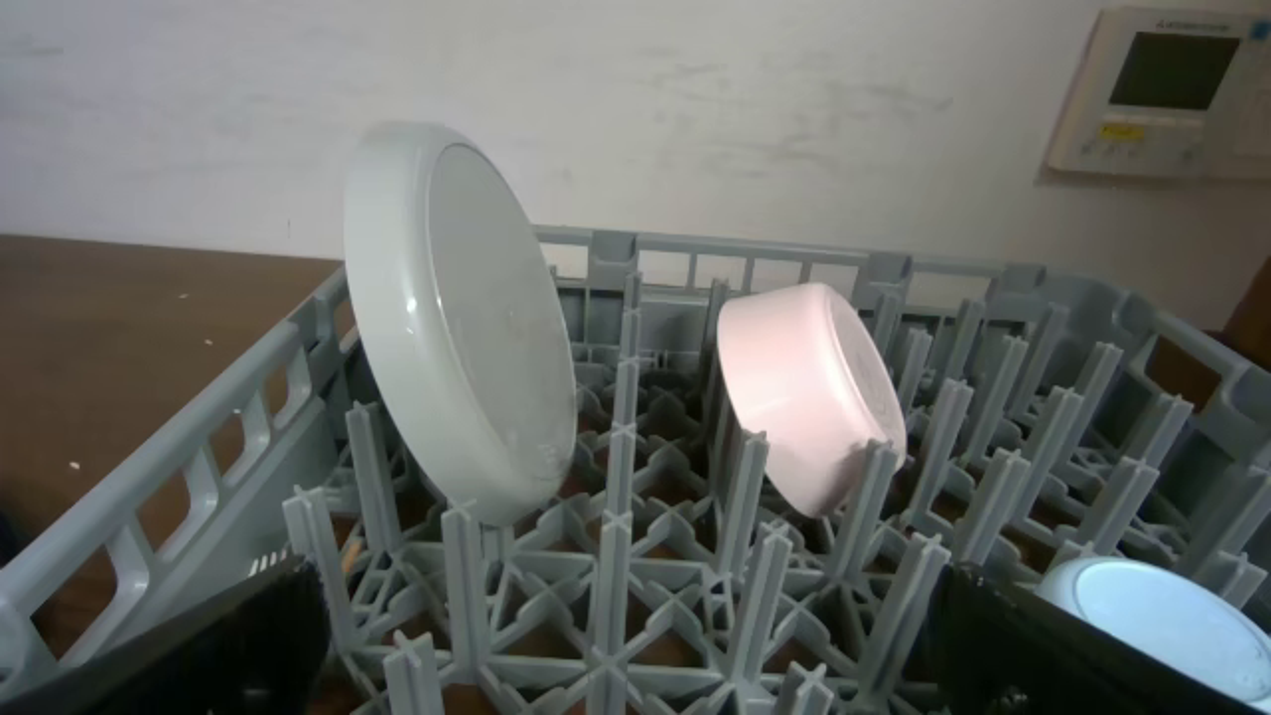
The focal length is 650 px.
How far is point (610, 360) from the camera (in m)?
0.458
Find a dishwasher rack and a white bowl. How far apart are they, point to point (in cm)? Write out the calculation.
Dishwasher rack: pixel (668, 598), depth ≈ 27.1 cm
White bowl: pixel (805, 370), depth ≈ 27.6 cm
Difference across the image ≈ 11.2 cm
Depth difference = 27.6 − 27.1 = 0.5 cm
Straight-line distance = √(difference across the image² + depth difference²) = √(11.2² + 0.5²) = 11.2 cm
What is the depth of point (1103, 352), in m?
0.347
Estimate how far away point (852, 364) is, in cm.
28.2
